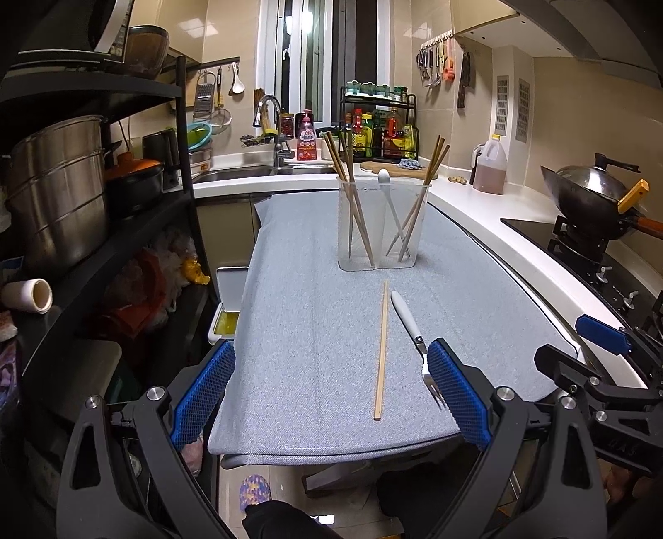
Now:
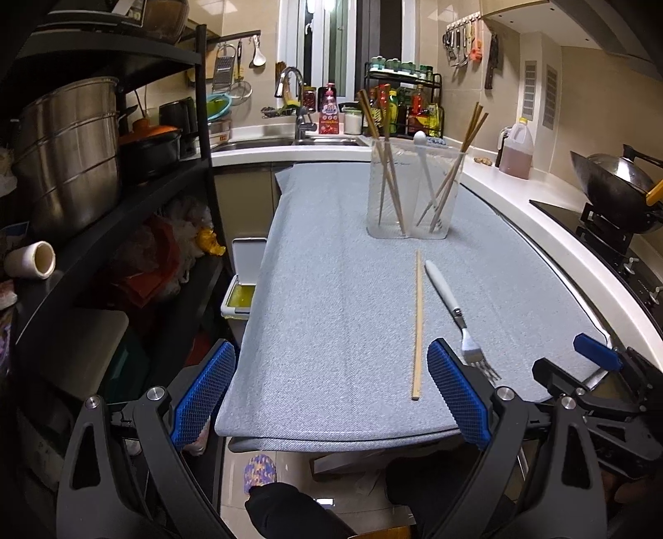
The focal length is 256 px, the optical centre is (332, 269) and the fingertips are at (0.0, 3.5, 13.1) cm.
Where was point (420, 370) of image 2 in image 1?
[382, 394]
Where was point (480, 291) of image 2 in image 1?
[444, 317]
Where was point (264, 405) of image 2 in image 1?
[248, 427]
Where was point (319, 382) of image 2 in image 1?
[293, 407]
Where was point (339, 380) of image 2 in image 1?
[310, 405]
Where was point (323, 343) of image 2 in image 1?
[296, 373]
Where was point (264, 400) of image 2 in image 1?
[247, 423]
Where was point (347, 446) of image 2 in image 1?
[317, 460]
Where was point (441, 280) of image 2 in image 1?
[405, 310]
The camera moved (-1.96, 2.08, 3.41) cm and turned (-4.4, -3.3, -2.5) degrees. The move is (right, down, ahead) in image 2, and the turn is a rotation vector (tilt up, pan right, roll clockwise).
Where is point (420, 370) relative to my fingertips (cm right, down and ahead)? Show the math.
In image 1: (382, 394)
Lens distortion: too large to triangulate
Depth by eye ≈ 20.6 cm
Right of the camera ≈ 7.9 cm
Down from the camera ≈ 9.0 cm
From the fingertips = (right, down, depth) - fingertips = (7.9, 9.0, 20.6) - (0.0, 3.5, 13.1) = (7.9, 5.5, 7.5) cm
Between the fingers? no
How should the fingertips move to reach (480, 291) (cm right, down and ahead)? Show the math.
In image 1: (444, 317)
Lens distortion: too large to triangulate
Depth by eye ≈ 29.6 cm
Right of the camera ≈ 19.6 cm
Down from the camera ≈ 2.9 cm
From the fingertips = (right, down, depth) - fingertips = (19.6, 2.9, 29.6) - (0.0, 3.5, 13.1) = (19.6, -0.6, 16.5) cm
Between the fingers? no
